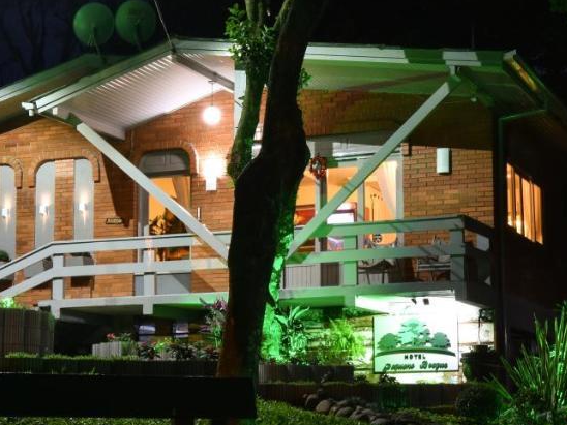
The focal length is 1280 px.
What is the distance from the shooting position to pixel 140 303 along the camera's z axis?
914 inches

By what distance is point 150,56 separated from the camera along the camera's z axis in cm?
2266

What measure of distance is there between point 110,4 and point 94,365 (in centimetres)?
2598

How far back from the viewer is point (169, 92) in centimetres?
2476

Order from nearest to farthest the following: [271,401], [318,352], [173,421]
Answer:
[173,421]
[271,401]
[318,352]

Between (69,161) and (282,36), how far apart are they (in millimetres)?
15628

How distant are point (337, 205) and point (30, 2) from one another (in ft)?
77.6

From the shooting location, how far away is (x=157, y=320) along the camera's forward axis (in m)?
25.3

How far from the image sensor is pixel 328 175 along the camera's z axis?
84.8 feet

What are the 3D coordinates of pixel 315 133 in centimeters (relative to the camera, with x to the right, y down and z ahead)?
(59, -147, 2404)

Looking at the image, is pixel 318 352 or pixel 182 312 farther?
pixel 182 312

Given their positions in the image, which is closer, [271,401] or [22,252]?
[271,401]

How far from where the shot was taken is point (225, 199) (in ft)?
81.4

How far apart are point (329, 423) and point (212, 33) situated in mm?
23509

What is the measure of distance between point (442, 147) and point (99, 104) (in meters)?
6.65

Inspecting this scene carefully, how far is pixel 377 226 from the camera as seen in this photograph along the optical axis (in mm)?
21449

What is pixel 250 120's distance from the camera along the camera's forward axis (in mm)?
15649

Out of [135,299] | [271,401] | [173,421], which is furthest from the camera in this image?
[135,299]

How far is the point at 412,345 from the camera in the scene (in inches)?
861

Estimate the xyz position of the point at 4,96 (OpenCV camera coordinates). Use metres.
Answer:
(-5.33, -2.21, 24.66)

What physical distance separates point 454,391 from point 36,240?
11993mm

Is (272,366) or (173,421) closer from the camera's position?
(173,421)

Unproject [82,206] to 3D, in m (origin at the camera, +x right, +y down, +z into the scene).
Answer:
(-4.06, -0.12, 25.91)
